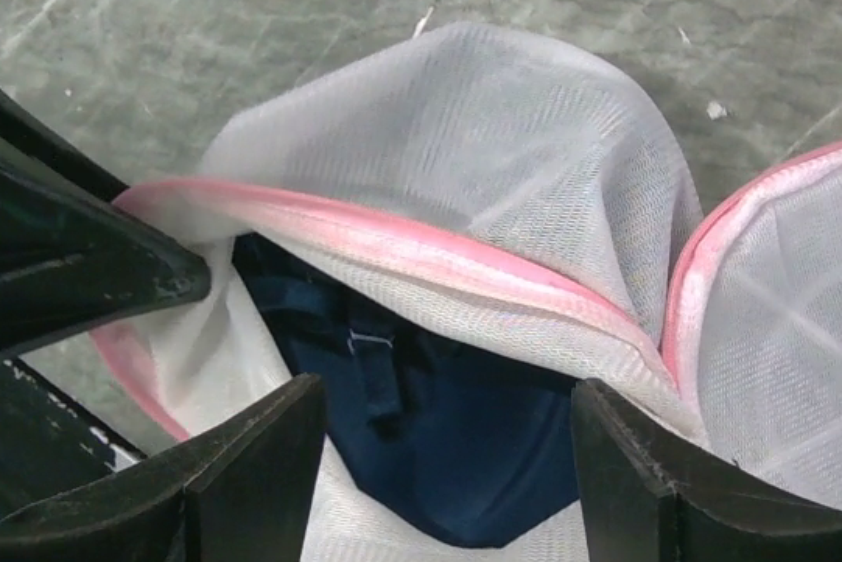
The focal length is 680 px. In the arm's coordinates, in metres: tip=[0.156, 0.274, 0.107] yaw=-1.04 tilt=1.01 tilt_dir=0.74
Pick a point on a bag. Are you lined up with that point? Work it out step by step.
Bag: at (473, 193)
Going straight down, the gripper lands at: (502, 389)
Gap right in the image ≈ -0.009 m
Gap up in the image ≈ 0.058 m
Image right, in the arm's axes = (cos(yaw), sin(yaw)) = (cos(-1.04), sin(-1.04)) = (0.506, -0.862)
Image up, in the arm's axes = (-sin(yaw), cos(yaw)) = (0.862, 0.506)
Move = gap right × image right + gap up × image up = -0.009 × (0.506, -0.862) + 0.058 × (0.862, 0.506) = (0.045, 0.037) m
Target = tip + move = (0.156, 0.274) + (0.045, 0.037) = (0.201, 0.311) m
Length of the move = √(0.045² + 0.037²) = 0.058 m
Lined up (within 0.02 m)? 0.058 ≥ 0.02, so no
